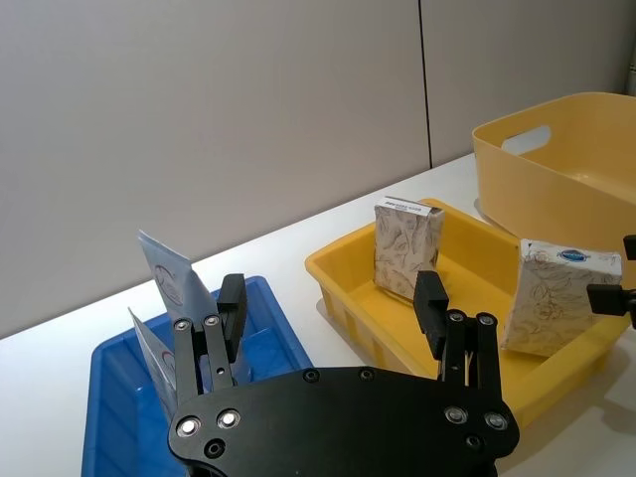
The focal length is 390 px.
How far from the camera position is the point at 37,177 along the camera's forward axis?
0.431 meters

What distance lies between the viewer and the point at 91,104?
1.396ft

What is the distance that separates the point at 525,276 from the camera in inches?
11.13

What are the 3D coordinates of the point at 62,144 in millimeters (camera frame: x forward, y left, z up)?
(428, 282, 105)

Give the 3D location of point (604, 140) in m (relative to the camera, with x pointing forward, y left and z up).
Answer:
(0.497, -0.369, 0.127)

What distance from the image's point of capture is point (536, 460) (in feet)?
0.911

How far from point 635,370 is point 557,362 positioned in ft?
0.400

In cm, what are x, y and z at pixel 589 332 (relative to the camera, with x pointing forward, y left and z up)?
(27.3, -19.3, -6.6)

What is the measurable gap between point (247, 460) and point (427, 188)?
61.4cm

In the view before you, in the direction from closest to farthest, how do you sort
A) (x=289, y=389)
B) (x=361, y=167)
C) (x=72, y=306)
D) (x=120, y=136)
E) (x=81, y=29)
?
1. (x=289, y=389)
2. (x=81, y=29)
3. (x=120, y=136)
4. (x=72, y=306)
5. (x=361, y=167)

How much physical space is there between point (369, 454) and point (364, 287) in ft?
1.174

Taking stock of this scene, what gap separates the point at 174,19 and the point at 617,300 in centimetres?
47.9

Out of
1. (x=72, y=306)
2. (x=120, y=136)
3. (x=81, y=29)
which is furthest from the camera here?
(x=72, y=306)

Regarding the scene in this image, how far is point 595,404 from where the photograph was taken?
0.305 m

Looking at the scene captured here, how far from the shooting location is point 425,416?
0.109 m

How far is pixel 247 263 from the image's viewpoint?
1.835ft

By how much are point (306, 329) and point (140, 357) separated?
0.566 feet

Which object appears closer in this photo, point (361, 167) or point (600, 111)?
point (600, 111)

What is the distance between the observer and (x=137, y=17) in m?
0.410

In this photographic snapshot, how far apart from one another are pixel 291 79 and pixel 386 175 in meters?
0.240

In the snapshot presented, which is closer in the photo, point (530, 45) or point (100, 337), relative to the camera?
point (100, 337)

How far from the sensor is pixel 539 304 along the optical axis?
290 millimetres
